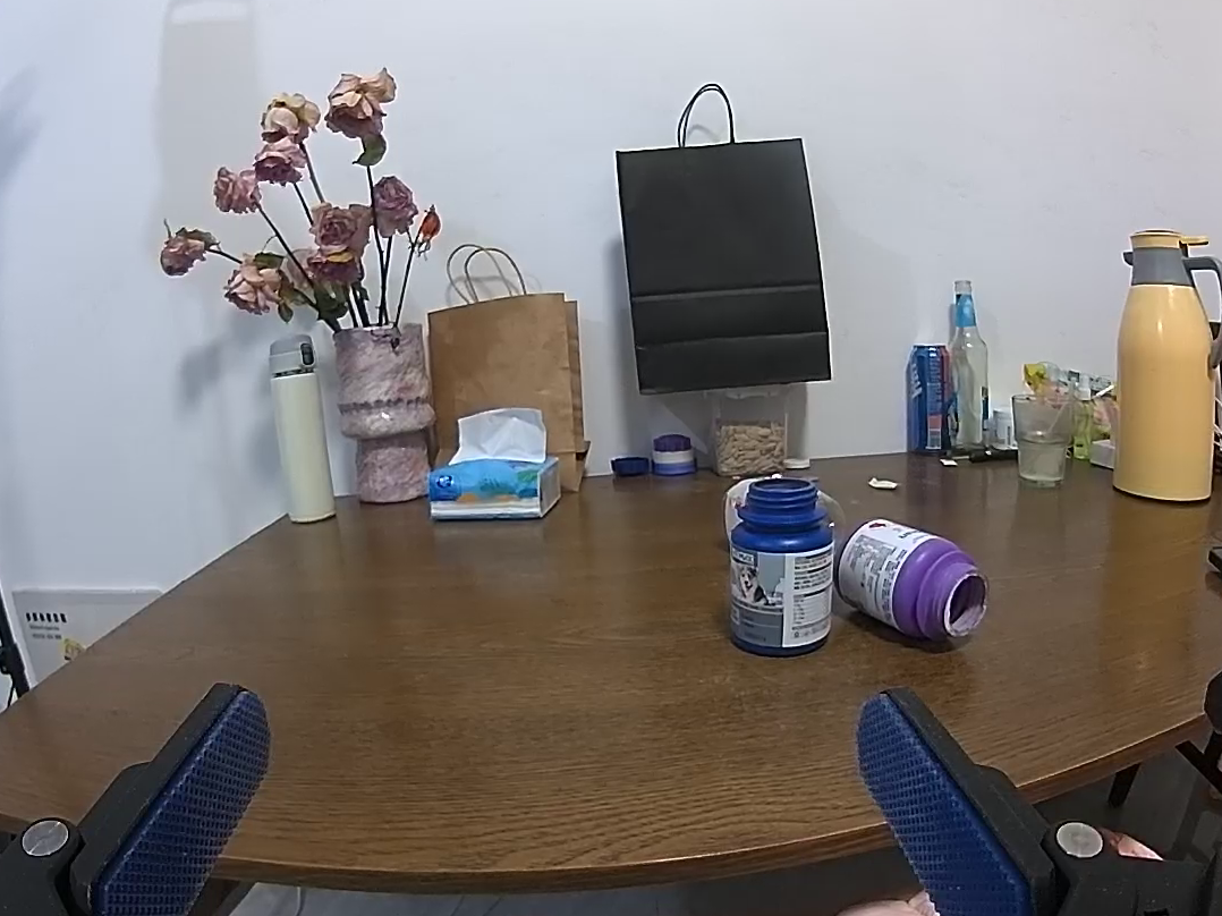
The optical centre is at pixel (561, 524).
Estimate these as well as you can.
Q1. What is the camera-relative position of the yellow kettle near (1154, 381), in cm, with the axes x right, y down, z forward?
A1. (65.7, -11.6, 55.9)

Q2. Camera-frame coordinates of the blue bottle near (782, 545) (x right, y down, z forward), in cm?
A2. (12.4, 3.4, 37.9)

